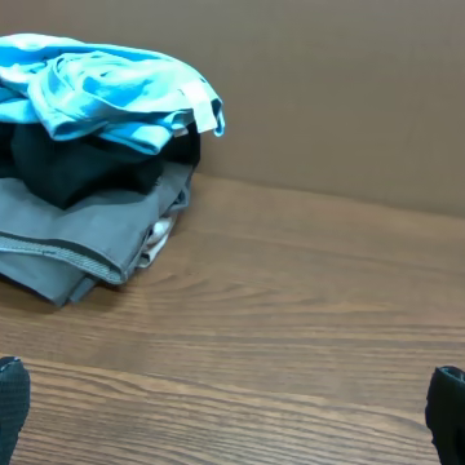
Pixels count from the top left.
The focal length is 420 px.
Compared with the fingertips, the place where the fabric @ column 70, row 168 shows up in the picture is higher.
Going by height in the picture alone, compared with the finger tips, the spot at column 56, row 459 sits lower.
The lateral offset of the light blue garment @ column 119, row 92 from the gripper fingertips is 3.6 in to the left.
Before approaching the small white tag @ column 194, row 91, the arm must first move 1.3 in to the left and 0.8 in up.
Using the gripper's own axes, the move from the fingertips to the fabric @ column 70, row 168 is 4.9 in to the left, 1.0 in down and 9.5 in forward.
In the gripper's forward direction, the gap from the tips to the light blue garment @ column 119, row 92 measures 11.1 in.
